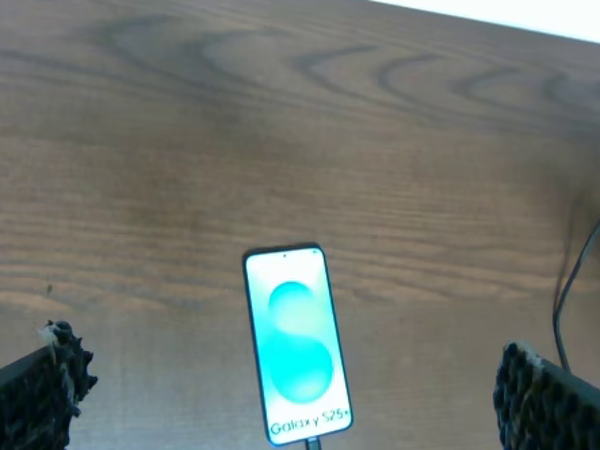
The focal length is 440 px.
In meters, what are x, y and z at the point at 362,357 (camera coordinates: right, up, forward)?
(0.056, -0.119, 0.398)

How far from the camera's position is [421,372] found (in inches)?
16.20

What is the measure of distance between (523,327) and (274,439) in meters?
0.280

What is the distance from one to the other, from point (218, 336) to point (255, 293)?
4.7 centimetres

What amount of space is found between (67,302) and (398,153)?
34.2cm

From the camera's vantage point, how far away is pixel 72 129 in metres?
0.375

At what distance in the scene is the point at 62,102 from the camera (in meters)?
0.379

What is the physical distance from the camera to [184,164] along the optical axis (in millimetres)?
396

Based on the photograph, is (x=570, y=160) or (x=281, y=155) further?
(x=570, y=160)

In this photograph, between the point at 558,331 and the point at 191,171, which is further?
the point at 558,331

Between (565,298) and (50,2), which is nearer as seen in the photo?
(50,2)

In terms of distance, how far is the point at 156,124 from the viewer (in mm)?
399

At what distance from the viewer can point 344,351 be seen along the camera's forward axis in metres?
0.395

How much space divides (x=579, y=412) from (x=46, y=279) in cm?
36.3

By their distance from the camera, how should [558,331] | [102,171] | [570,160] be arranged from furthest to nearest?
1. [570,160]
2. [558,331]
3. [102,171]

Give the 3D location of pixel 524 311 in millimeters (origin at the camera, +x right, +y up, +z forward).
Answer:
(235, -90, 462)

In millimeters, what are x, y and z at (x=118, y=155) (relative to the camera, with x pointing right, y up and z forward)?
(-159, 61, 382)

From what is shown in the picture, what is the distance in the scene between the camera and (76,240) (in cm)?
35.5

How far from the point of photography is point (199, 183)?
39.6cm

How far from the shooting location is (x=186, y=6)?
43.8cm

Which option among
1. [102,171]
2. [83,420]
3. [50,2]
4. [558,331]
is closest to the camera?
[83,420]

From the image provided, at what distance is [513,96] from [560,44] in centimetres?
13.7

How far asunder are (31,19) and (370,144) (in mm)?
340
